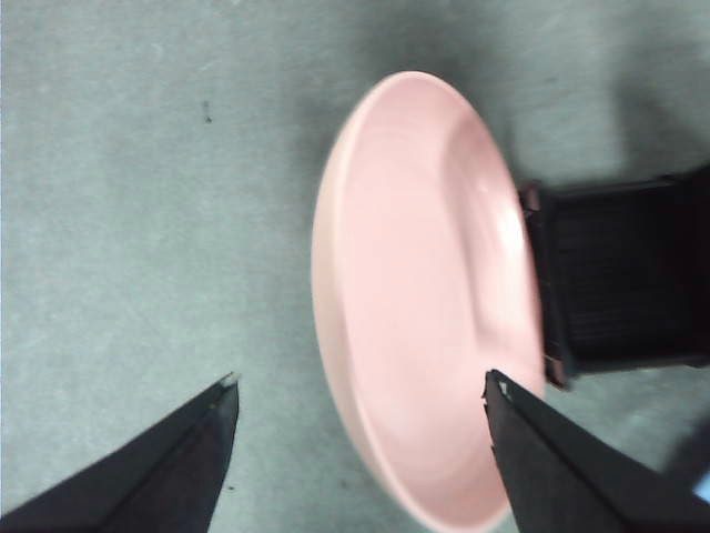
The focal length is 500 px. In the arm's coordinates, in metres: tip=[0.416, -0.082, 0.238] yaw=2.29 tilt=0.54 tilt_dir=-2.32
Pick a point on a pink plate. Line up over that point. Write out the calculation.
Pink plate: at (425, 291)
Going straight down, the gripper lands at: (379, 374)
Error right in the image ≈ 0.024 m
Error up in the image ≈ 0.041 m
Image right, in the arm's axes = (cos(yaw), sin(yaw)) = (cos(2.29), sin(2.29)) = (-0.659, 0.752)
Image up, in the arm's axes = (-sin(yaw), cos(yaw)) = (-0.752, -0.659)
Move = error right × image right + error up × image up = 0.024 × (-0.659, 0.752) + 0.041 × (-0.752, -0.659) = (-0.047, -0.009) m
New position = tip + move = (0.416, -0.082) + (-0.047, -0.009) = (0.369, -0.091) m
Length of the move = √((-0.047)² + (-0.009)²) = 0.048 m
Lined up before moving (within 0.02 m)? 0.048 ≥ 0.02, so no
